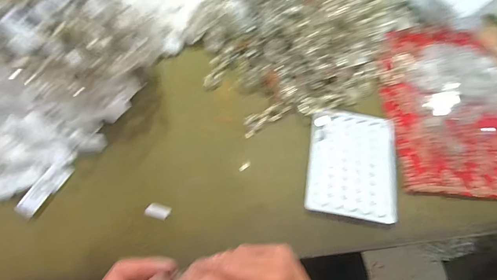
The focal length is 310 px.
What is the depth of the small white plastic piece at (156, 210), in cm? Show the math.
Endpoints: (146, 207), (170, 214)
Actual size ~ 2.7 cm
Size in pixels = sqrt((170 - 146)**2 + (214 - 207)**2) = 25 px
Depth = focal length * actual size / size in pixels = 310 * 2.7 / 25 = 33.5 cm
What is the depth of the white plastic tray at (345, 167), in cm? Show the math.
Endpoints: (350, 112), (351, 217)
Actual size ~ 12.2 cm
Size in pixels = sqrt((351 - 350)**2 + (217 - 112)**2) = 105 px
Depth = focal length * actual size / size in pixels = 310 * 12.2 / 105 = 36.0 cm
